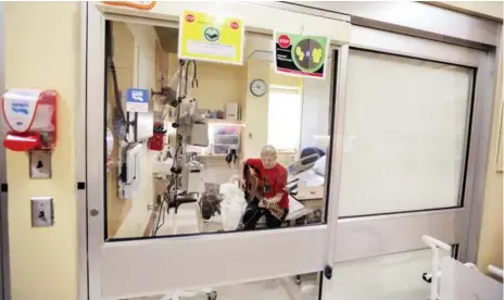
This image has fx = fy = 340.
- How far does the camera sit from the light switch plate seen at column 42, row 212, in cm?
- Approx. 121.1 centimeters
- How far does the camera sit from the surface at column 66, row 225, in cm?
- Approx. 124.0 centimeters
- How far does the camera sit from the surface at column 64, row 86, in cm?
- Approx. 120.3 centimeters
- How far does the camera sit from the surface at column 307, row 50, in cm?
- Approx. 142.6 centimeters
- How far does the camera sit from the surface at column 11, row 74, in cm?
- Approx. 115.5 centimeters
